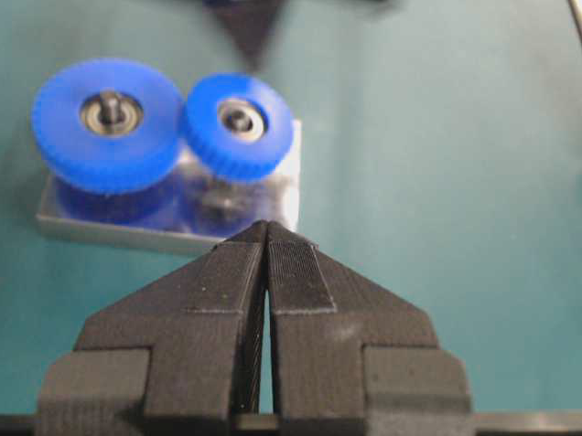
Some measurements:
1. What is the distance between the camera and point (419, 131)? Say it as you would aloud.
Forty-three centimetres.
2. Any idea how far point (32, 272) is from the grey rectangular metal plate seen at (163, 239)? Say it as you would aloud.
Eight centimetres.
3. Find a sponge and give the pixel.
No sponge in view.
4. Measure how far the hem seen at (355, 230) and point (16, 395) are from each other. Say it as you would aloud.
Hem not found.
